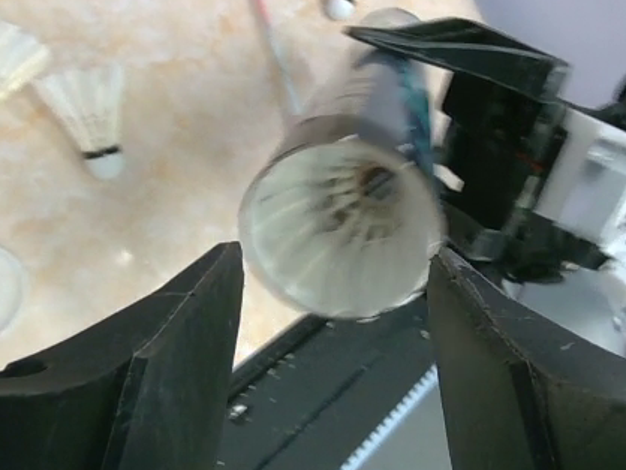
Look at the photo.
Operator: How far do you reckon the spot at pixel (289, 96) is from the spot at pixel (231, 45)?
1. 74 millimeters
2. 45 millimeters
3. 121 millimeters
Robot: 1
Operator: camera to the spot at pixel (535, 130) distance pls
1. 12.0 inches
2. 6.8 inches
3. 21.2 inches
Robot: 1
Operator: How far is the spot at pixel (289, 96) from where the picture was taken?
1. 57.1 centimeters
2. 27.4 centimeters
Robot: 1
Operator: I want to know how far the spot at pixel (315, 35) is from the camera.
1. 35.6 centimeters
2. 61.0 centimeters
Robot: 2
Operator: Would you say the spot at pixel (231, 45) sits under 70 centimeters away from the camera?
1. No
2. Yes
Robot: 2
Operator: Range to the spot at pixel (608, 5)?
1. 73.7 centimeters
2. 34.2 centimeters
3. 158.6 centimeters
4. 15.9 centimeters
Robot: 1
